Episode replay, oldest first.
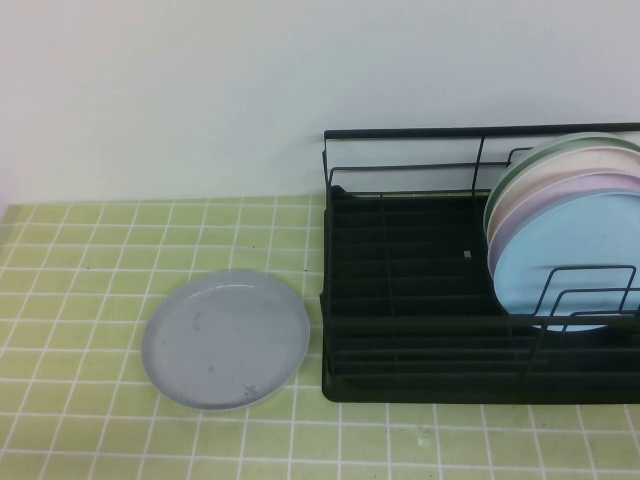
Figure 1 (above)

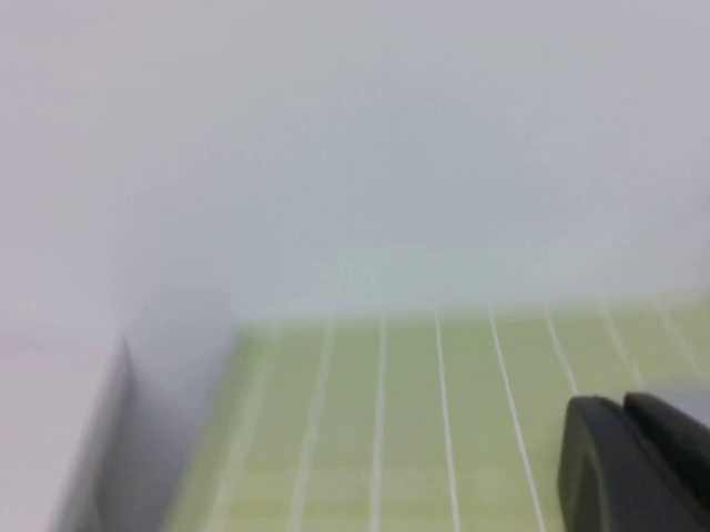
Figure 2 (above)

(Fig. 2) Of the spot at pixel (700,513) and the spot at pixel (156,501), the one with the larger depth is the spot at pixel (156,501).
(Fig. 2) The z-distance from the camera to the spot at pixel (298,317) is 24 inches.
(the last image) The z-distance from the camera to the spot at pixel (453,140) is 21 inches.
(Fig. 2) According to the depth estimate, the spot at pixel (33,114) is 20 inches from the camera.
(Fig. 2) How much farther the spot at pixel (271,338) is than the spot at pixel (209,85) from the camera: 5 inches.
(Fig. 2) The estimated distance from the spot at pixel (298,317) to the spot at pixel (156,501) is 10 inches.
